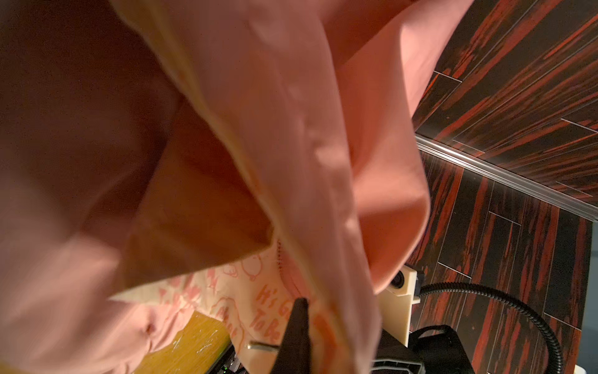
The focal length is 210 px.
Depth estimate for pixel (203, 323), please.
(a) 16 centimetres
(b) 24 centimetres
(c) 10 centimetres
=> (b)
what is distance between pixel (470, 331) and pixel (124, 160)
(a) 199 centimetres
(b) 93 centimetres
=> (b)
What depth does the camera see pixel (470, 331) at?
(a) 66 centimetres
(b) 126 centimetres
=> (a)
